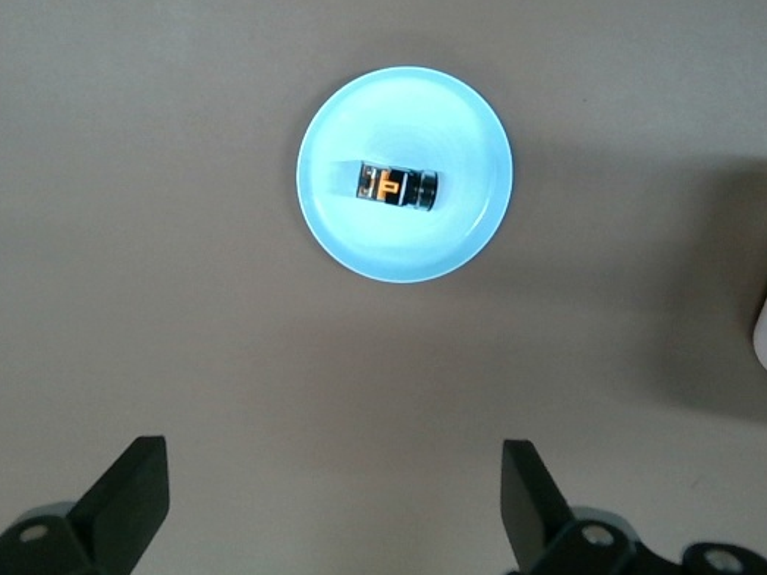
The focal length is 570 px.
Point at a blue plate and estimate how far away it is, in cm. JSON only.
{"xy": [412, 118], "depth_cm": 49.1}
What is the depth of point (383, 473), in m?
0.587
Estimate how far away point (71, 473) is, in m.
0.579
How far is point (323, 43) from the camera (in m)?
0.477
